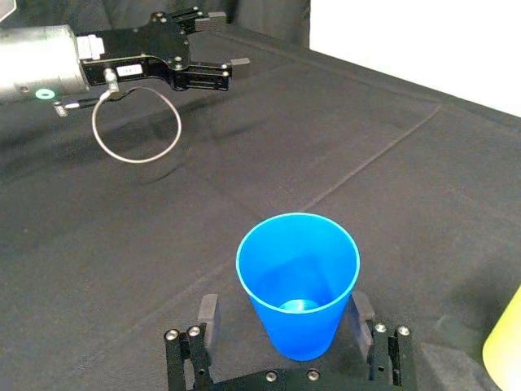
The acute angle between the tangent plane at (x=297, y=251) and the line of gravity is 6 deg.
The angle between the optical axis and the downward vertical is 47 deg.
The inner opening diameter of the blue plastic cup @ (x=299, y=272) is 0.059 m.
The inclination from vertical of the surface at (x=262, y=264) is 7 deg.
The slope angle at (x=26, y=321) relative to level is 0 deg.
